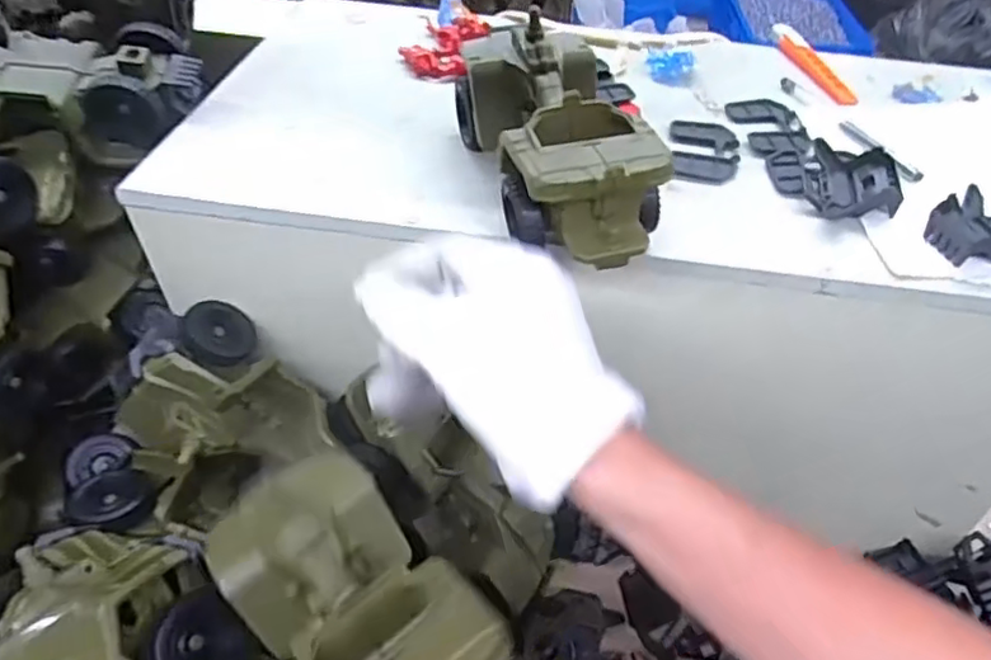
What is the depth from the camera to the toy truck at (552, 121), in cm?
42.6
